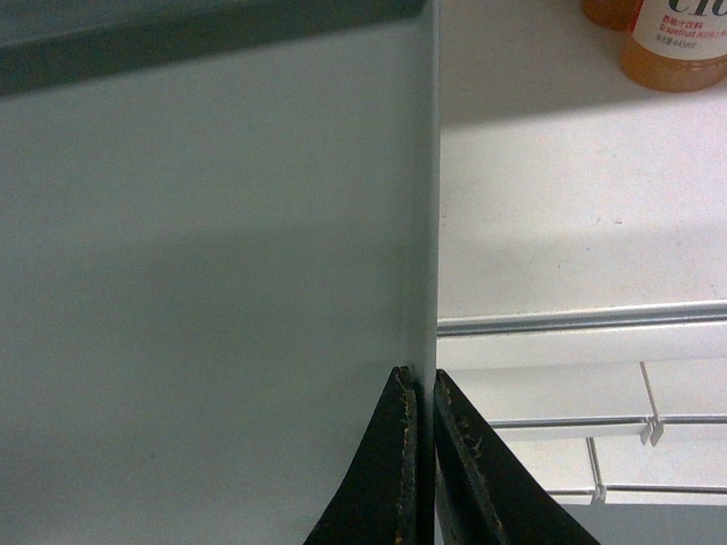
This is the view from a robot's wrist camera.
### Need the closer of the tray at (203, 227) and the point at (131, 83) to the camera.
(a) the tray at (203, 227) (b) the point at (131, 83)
(a) the tray at (203, 227)

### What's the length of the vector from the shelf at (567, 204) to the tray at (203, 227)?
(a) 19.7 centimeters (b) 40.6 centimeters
(a) 19.7 centimeters

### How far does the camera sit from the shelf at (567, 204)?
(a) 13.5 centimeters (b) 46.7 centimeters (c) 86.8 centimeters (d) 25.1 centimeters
(d) 25.1 centimeters

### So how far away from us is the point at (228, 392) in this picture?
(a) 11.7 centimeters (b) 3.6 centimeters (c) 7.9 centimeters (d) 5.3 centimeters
(a) 11.7 centimeters

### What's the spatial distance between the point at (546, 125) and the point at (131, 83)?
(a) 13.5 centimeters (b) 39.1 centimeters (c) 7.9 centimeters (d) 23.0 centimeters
(d) 23.0 centimeters

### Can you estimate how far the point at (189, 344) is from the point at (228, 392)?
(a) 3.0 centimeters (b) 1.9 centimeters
(b) 1.9 centimeters

